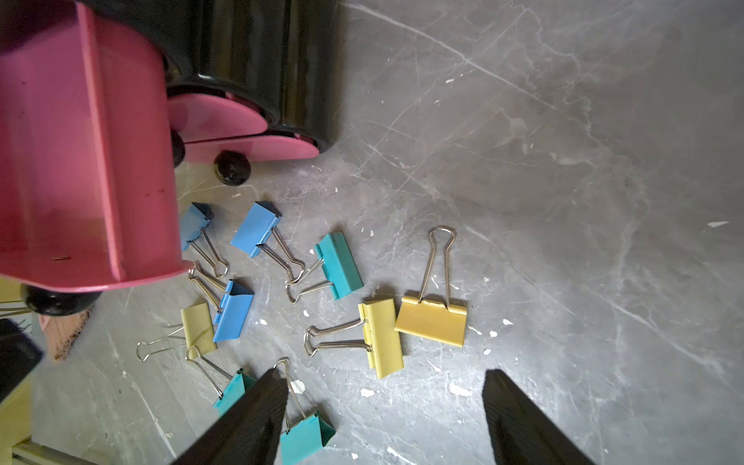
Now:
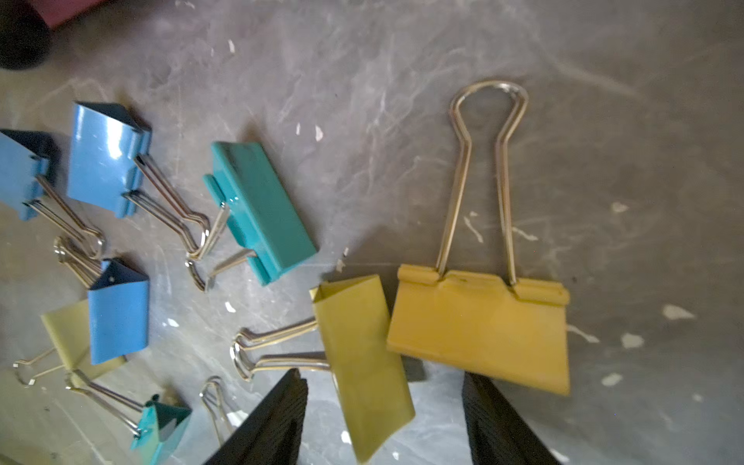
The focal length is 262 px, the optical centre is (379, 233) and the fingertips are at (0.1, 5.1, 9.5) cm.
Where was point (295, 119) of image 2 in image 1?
[361, 225]
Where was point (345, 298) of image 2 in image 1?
[379, 305]
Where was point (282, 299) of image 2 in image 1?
[339, 310]
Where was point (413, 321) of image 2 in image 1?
[406, 318]
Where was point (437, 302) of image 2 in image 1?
[417, 311]
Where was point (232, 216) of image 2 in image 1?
[324, 265]
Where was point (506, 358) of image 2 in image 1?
[441, 334]
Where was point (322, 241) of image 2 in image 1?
[366, 281]
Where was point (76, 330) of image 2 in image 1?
[197, 321]
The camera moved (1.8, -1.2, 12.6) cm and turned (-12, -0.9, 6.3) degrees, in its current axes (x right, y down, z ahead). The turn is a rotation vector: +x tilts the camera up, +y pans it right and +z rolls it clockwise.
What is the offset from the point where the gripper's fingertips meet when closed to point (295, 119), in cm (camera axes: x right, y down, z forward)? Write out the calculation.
In image 1: (361, 225)
Lens distortion: small
With the camera's turn undone = (361, 225) rotated by (12, 0.9, -6.3) degrees = (361, 171)
Disparity in x = 361 − 295 = 66 px
Pixels from centre = 361 − 379 = -18 px
Depth = (focal length × move right − pixels from centre × move ahead) ÷ disparity = (262 × 1.8 − (-18) × 12.6) ÷ 66 = (471.6 − (-226.8)) ÷ 66 = 698.4 ÷ 66 = 10.6 cm
Right of the camera ≈ -3.4 cm
Down from the camera ≈ -4.3 cm
Offset = (right, down, depth) − fingertips = (-3.4, -4.3, 10.6) − (0.1, 5.1, 9.5) = (-3.5, -9.4, 1.1) cm
Between the fingers? no
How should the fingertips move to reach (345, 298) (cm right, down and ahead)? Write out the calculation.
In image 1: (379, 305)
Lens distortion: small, but non-square pixels can throw off triangulation
Depth by eye ≈ 8.9 cm
Right of the camera ≈ -1.1 cm
Down from the camera ≈ 2.0 cm
Offset = (right, down, depth) − fingertips = (-1.1, 2.0, 8.9) − (0.1, 5.1, 9.5) = (-1.2, -3.1, -0.6) cm
Between the fingers? no
